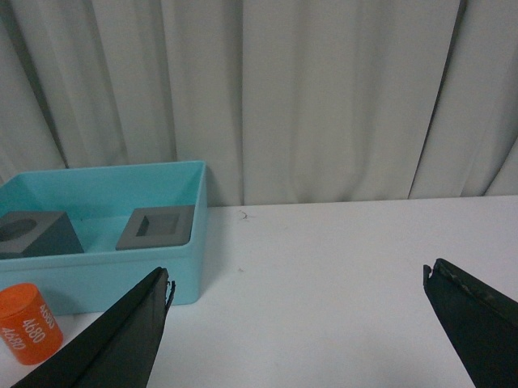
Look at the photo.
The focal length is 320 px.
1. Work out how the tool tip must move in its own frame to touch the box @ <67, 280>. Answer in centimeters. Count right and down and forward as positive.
[-23, 20, 20]
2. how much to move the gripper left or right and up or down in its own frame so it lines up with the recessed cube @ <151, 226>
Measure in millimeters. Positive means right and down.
[-158, 188]
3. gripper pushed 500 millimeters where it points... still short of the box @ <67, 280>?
No.
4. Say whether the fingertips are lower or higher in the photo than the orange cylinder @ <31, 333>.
Higher.
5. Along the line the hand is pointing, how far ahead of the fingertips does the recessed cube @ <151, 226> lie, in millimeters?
289
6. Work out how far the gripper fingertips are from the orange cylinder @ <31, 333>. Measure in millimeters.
357
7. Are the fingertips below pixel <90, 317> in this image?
No.
